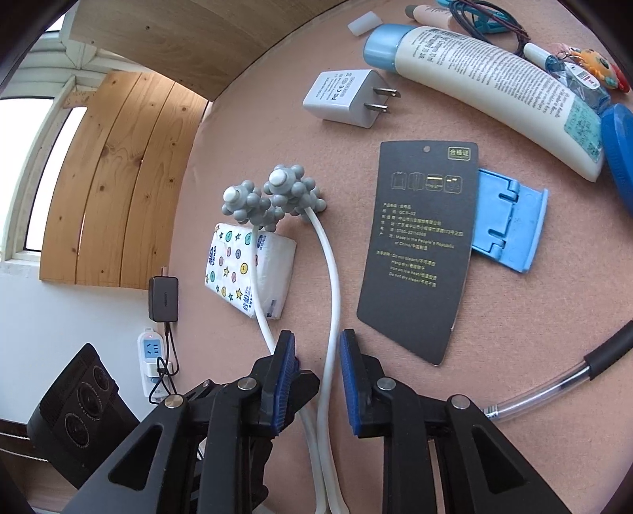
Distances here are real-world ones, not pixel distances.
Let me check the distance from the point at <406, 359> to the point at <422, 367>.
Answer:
0.9 cm
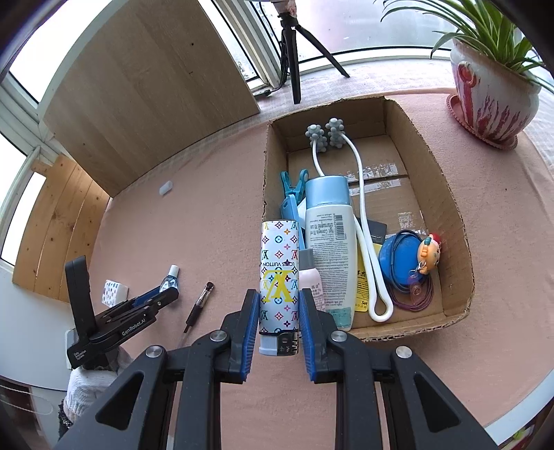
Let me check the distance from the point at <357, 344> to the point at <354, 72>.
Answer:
52.5 cm
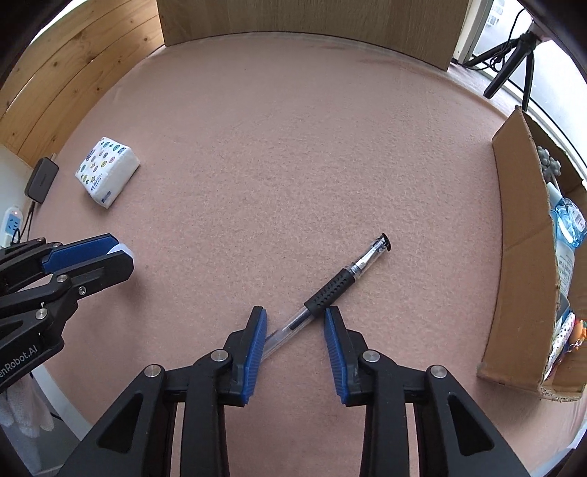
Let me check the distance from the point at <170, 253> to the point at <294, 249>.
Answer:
8.5 cm
